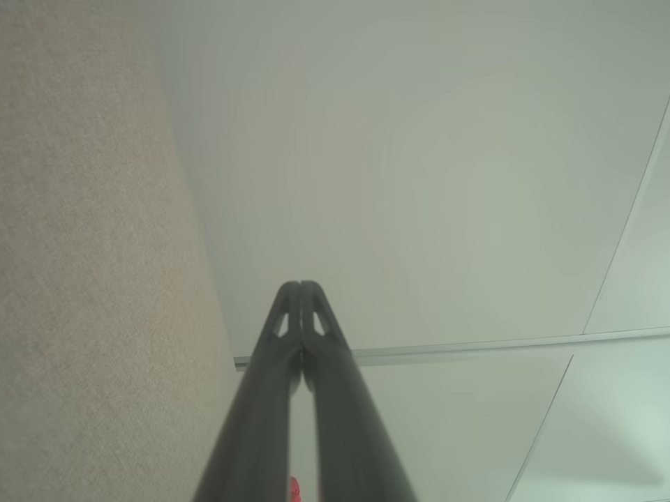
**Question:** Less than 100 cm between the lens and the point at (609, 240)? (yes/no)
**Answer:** Yes

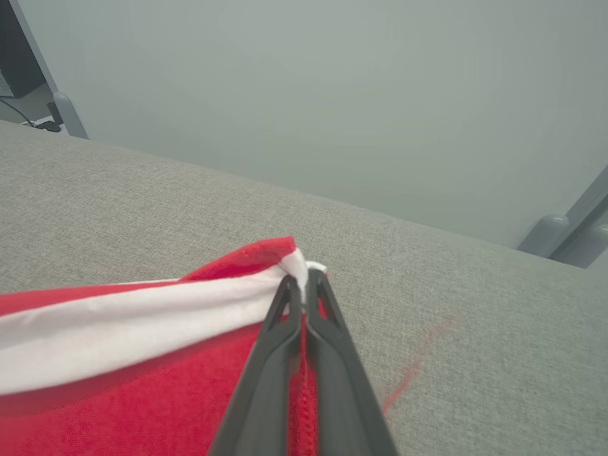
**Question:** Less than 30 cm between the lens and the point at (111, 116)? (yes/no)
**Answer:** No

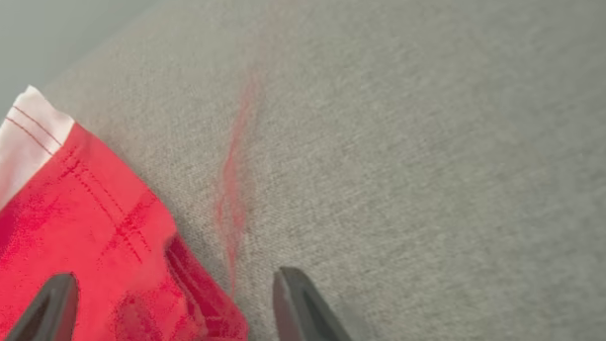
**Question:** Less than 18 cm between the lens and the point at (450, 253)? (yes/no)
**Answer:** Yes

